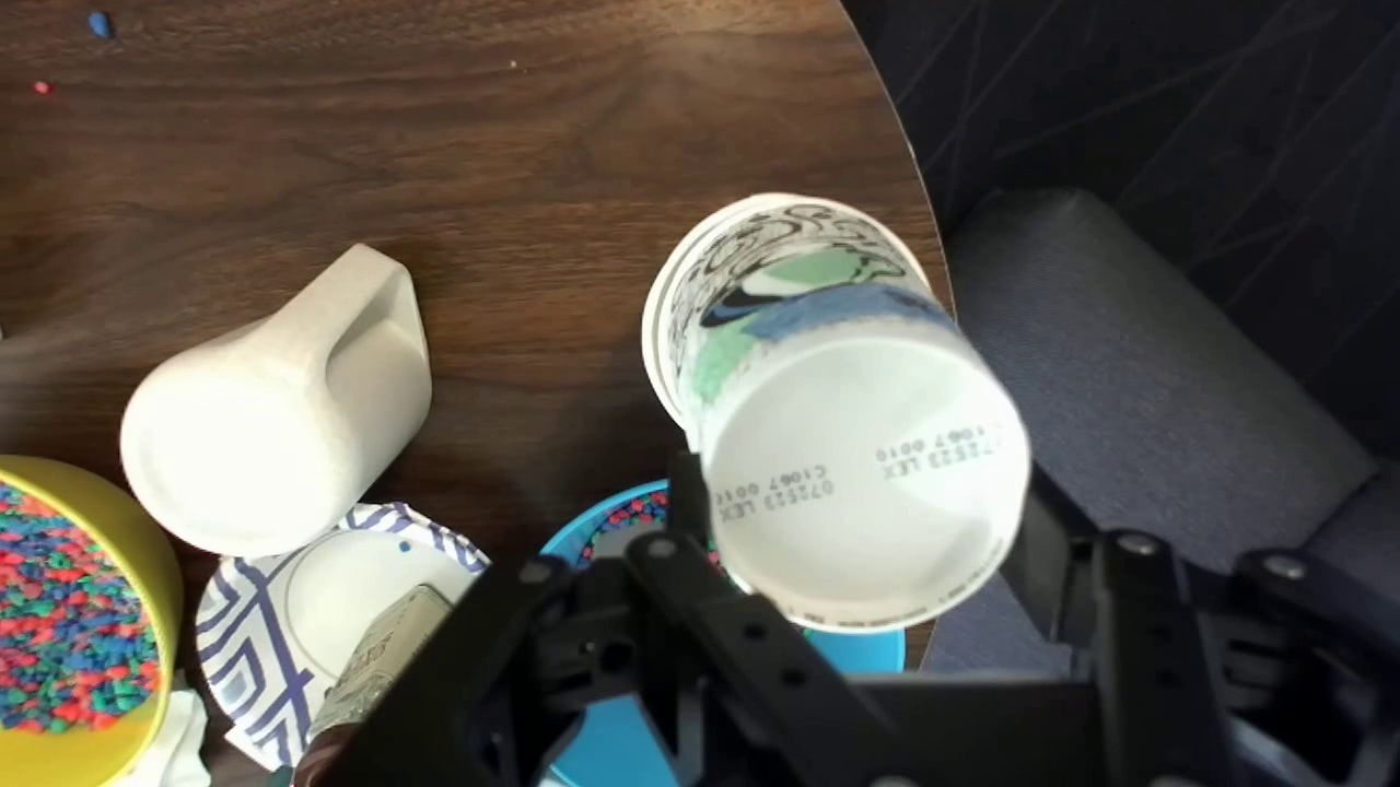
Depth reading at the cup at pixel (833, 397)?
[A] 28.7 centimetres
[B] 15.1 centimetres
[B]
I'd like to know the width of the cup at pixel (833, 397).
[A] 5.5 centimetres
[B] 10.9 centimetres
[A]
